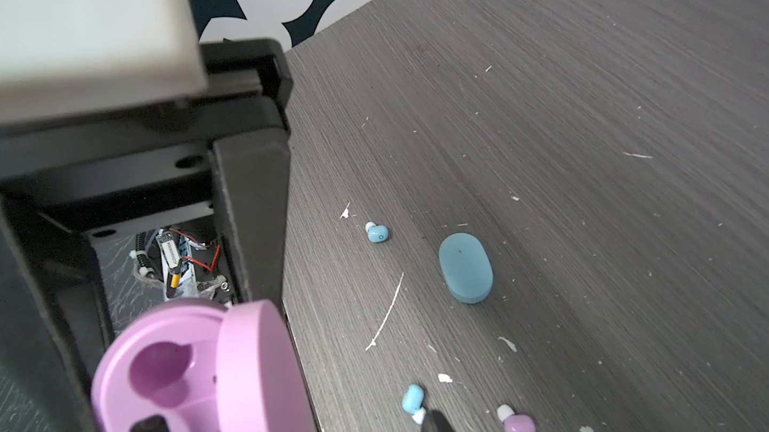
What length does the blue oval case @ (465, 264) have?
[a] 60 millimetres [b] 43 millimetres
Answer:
[a] 60 millimetres
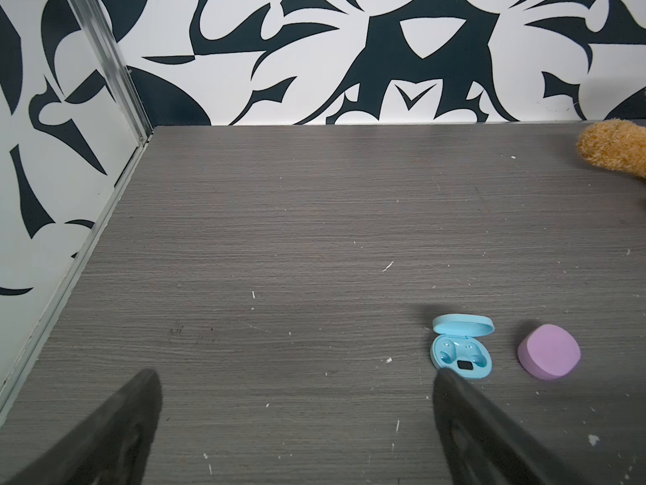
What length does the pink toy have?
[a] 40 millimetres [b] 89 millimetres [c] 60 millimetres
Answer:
[c] 60 millimetres
